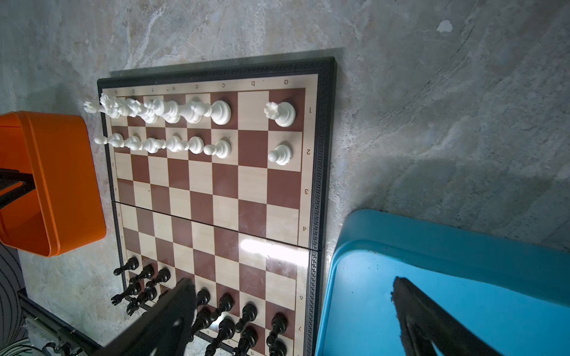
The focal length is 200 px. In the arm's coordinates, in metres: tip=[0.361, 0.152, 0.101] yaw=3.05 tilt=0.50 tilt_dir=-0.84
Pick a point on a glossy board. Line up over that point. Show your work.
Glossy board: pixel (252, 184)
Spot straight below the gripper: (327, 225)
Offset right in the picture ≈ -0.069 m
Offset up in the picture ≈ 0.030 m
Picture right, in the arm's axes = (cos(yaw), sin(yaw)) = (cos(3.05), sin(3.05)) = (-0.996, 0.091)
Picture up, in the arm's axes = (-sin(yaw), cos(yaw)) = (-0.091, -0.996)
Move = offset right × picture right + offset up × picture up = -0.069 × (-0.996, 0.091) + 0.030 × (-0.091, -0.996) = (0.066, -0.036) m
Goal = tip + move = (0.361, 0.152) + (0.066, -0.036) = (0.427, 0.116) m
Distance to move = √(0.066² + (-0.036)²) = 0.075 m
Lined up already (within 0.02 m)? 0.075 ≥ 0.02, so no
